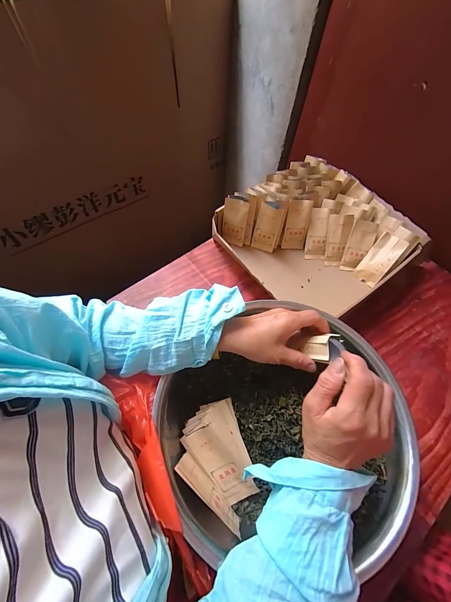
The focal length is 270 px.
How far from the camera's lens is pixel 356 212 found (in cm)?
55.4

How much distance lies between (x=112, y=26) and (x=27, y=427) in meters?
0.781

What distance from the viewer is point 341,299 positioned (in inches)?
21.58

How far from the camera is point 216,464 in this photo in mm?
364

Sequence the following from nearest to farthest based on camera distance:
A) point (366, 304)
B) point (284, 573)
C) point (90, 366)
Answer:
1. point (284, 573)
2. point (90, 366)
3. point (366, 304)

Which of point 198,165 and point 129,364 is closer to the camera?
point 129,364

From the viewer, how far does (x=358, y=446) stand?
0.826 feet

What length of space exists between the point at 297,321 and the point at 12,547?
1.032ft

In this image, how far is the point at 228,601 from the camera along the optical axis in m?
0.237

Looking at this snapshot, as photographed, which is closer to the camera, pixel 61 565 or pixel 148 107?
pixel 61 565

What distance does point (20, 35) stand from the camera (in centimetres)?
50.7

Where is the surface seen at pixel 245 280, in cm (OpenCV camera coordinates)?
(4.2, -4.3, 56.0)

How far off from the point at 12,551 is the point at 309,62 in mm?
857

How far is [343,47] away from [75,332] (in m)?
0.718

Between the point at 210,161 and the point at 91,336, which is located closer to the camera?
the point at 91,336

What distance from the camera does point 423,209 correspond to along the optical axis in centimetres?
60.2

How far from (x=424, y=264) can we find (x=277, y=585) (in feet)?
2.074

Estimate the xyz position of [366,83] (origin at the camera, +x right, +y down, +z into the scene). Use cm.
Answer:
(29.9, -46.1, 56.3)

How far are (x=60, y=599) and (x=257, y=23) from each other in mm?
967

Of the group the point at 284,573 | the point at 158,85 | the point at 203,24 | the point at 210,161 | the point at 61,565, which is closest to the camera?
the point at 61,565

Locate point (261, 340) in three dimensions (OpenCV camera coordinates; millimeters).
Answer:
(45, 49, 330)

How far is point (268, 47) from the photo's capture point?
0.630 m

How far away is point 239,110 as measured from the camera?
0.822m
